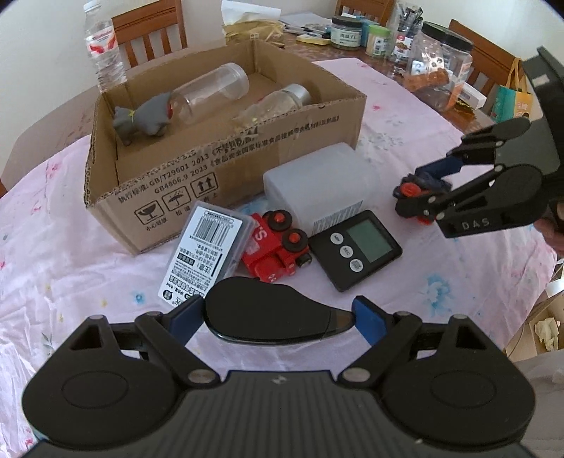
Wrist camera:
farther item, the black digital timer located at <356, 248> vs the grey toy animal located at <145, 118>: the grey toy animal
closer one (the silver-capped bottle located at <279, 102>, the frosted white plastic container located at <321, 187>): the frosted white plastic container
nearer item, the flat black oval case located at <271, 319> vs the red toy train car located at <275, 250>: the flat black oval case
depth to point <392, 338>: 76 mm
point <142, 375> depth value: 54 mm
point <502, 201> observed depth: 115 mm
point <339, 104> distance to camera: 199 mm
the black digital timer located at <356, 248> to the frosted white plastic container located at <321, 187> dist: 57 mm
